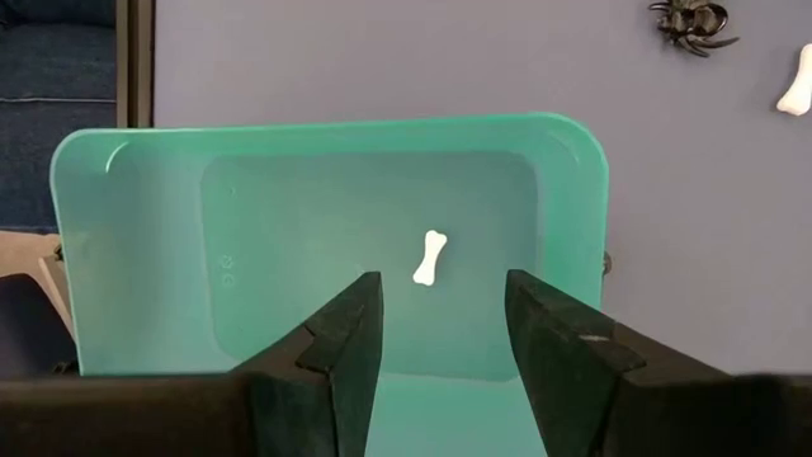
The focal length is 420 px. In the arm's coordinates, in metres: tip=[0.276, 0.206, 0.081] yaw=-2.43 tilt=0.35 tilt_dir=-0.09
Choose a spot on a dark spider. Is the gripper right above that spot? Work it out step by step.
Dark spider: at (692, 20)
Going straight down, the gripper lands at: (470, 249)
Error right in the image ≈ 0.082 m
Error up in the image ≈ 0.092 m
Image right, in the arm's axes = (cos(yaw), sin(yaw)) = (cos(-2.43), sin(-2.43)) = (-0.757, -0.653)
Image up, in the arm's axes = (-sin(yaw), cos(yaw)) = (0.653, -0.757)
Move = error right · image right + error up · image up = 0.082 · (-0.757, -0.653) + 0.092 · (0.653, -0.757) = (-0.002, -0.123) m
New position = tip + move = (0.276, 0.206) + (-0.002, -0.123) = (0.274, 0.083) m
Distance to move = √((-0.002)² + (-0.123)²) = 0.123 m
Lined up (within 0.02 m)? 0.123 ≥ 0.02, so no
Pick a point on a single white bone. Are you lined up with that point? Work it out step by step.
Single white bone: at (432, 258)
Going straight down, the gripper lands at: (470, 249)
Error right in the image ≈ -0.017 m
Error up in the image ≈ -0.005 m
Image right, in the arm's axes = (cos(yaw), sin(yaw)) = (cos(-2.43), sin(-2.43)) = (-0.757, -0.653)
Image up, in the arm's axes = (-sin(yaw), cos(yaw)) = (0.653, -0.757)
Move = error right · image right + error up · image up = -0.017 · (-0.757, -0.653) + (-0.005) · (0.653, -0.757) = (0.010, 0.015) m
New position = tip + move = (0.276, 0.206) + (0.010, 0.015) = (0.286, 0.221) m
Distance to move = √(0.010² + 0.015²) = 0.018 m
Lined up (within 0.02 m)? 0.018 < 0.02, so yes
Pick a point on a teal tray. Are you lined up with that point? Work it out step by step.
Teal tray: at (140, 217)
Going straight down, the gripper lands at: (470, 249)
Error right in the image ≈ -0.150 m
Error up in the image ≈ 0.013 m
Image right, in the arm's axes = (cos(yaw), sin(yaw)) = (cos(-2.43), sin(-2.43)) = (-0.757, -0.653)
Image up, in the arm's axes = (-sin(yaw), cos(yaw)) = (0.653, -0.757)
Move = error right · image right + error up · image up = -0.150 · (-0.757, -0.653) + 0.013 · (0.653, -0.757) = (0.122, 0.088) m
New position = tip + move = (0.276, 0.206) + (0.122, 0.088) = (0.398, 0.294) m
Distance to move = √(0.122² + 0.088²) = 0.150 m
Lined up (within 0.02 m)? 0.150 ≥ 0.02, so no
